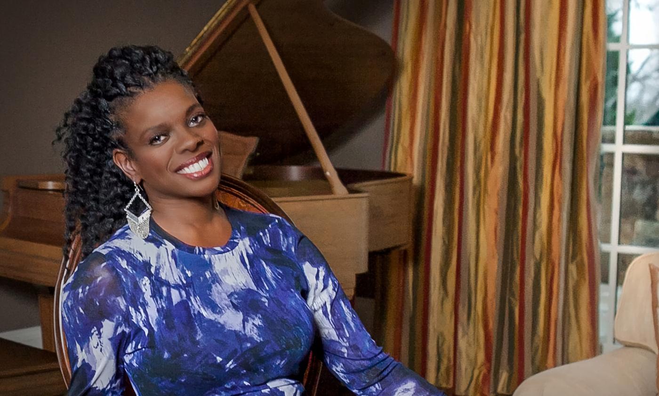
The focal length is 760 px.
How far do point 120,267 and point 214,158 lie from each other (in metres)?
0.26

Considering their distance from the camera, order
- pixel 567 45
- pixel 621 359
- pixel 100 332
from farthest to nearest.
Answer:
pixel 567 45, pixel 621 359, pixel 100 332

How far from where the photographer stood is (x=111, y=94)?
1382 millimetres

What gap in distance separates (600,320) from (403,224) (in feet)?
4.03

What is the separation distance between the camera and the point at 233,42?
2918mm

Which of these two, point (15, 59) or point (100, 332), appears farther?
point (15, 59)

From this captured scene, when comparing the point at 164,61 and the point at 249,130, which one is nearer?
the point at 164,61

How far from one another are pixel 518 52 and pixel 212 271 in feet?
7.62

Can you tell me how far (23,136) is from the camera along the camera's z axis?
11.7 feet

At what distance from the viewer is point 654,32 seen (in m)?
3.46

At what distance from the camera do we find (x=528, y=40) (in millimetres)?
3297

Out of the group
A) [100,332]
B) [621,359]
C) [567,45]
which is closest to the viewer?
[100,332]

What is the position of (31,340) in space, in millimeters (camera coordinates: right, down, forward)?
(-1447, 691, 3693)

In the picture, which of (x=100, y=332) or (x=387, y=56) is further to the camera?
(x=387, y=56)

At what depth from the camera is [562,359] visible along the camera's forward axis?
3328mm

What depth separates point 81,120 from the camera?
141cm

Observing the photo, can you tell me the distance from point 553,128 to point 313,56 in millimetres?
1072

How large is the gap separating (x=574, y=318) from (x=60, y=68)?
2639mm

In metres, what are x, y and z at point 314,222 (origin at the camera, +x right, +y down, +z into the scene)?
(-0.05, 0.08, 2.61)

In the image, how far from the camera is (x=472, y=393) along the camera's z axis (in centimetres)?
351

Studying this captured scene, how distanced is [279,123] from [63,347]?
2.22 meters

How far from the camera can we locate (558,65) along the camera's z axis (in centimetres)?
322

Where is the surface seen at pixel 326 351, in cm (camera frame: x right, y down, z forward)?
(-1, 31, 152)
